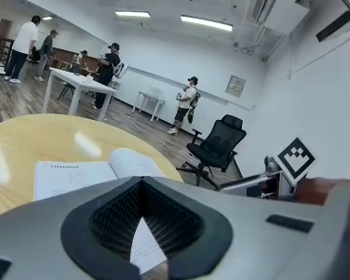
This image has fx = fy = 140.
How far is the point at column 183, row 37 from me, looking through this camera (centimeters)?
404.5 centimeters from the camera.
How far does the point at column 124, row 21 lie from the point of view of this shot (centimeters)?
It's 400.3 centimeters away.
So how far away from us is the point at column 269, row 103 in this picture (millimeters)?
Somewhere near 3004 millimeters.
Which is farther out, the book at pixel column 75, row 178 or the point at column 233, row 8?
the point at column 233, row 8
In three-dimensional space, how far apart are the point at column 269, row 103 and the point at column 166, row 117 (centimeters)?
Roughly 300.4 centimeters in a straight line.
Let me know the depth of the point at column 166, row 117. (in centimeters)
That's 476.1 centimeters.
